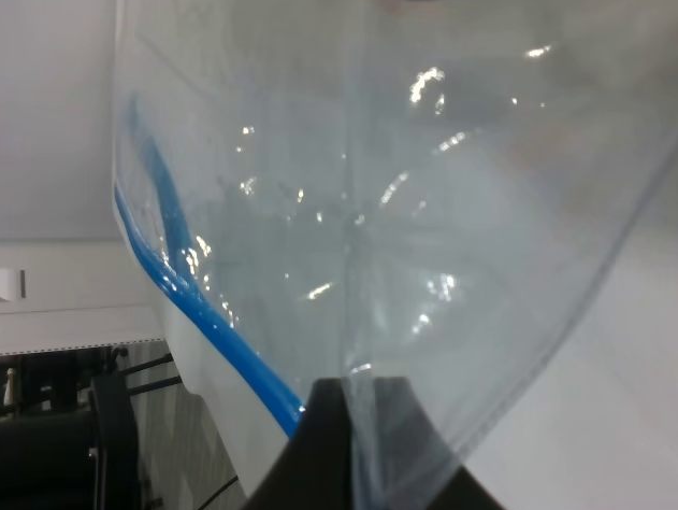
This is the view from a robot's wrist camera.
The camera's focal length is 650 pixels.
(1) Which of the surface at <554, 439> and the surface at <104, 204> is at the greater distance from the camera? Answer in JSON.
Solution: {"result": "surface at <104, 204>"}
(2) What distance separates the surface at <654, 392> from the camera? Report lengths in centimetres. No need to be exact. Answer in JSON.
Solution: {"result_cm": 14}
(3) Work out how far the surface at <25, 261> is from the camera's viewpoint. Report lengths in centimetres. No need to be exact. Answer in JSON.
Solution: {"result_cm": 149}
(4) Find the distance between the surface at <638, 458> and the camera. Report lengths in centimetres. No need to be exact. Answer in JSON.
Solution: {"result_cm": 10}
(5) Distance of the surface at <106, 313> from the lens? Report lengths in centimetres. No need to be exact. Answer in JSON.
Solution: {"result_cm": 160}
